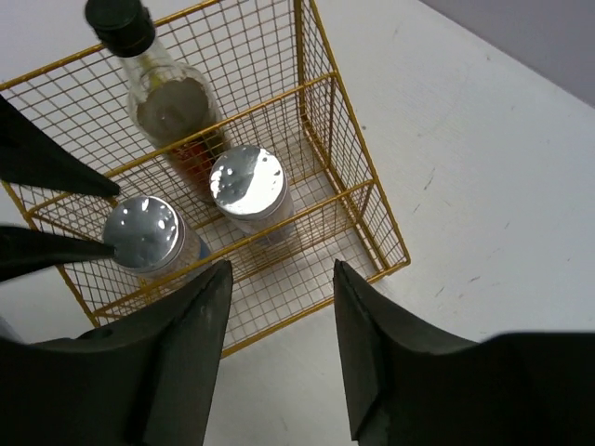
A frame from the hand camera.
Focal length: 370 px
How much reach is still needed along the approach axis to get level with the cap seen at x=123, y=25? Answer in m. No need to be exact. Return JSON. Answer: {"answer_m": 0.12}
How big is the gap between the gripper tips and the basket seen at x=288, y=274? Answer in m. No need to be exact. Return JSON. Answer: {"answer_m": 0.29}
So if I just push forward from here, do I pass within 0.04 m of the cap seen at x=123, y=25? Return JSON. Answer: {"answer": false}
